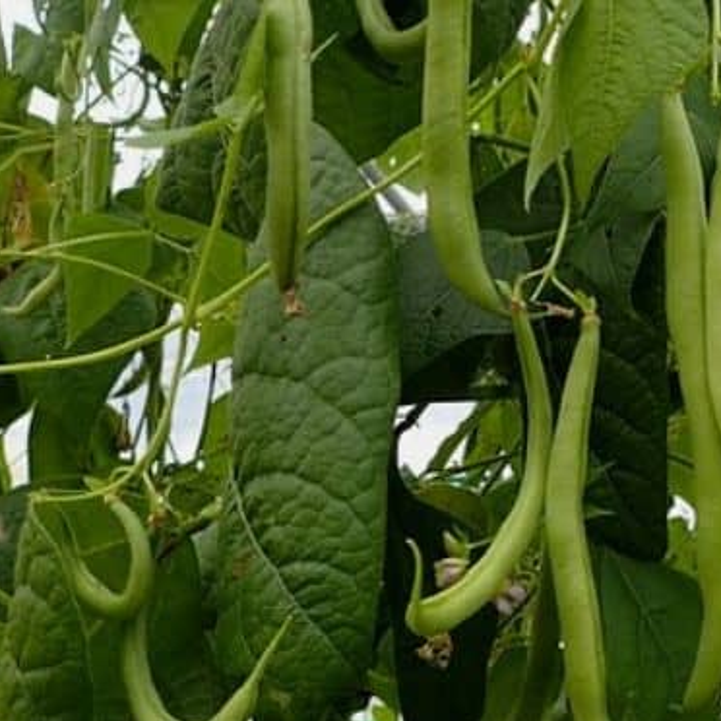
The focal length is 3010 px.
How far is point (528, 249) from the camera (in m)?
0.945
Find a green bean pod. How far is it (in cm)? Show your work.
Pixel: (702, 419)
Endpoints: (673, 94), (720, 692)
Size in pixels = sqrt((720 - 673)**2 + (692 - 94)**2) = 600 px
Physical size ~ 16.3 cm
Distance = focal length * physical size / size in pixels = 3010 * 16.3 / 600 = 81.8 cm
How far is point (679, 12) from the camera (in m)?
0.798
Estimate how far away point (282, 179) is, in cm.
81.0
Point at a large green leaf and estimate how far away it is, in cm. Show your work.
Pixel: (314, 452)
Endpoints: (291, 692), (342, 150)
Size in pixels = sqrt((342 - 291)**2 + (692 - 150)**2) = 544 px
Physical size ~ 15.4 cm
Distance = focal length * physical size / size in pixels = 3010 * 15.4 / 544 = 85.2 cm
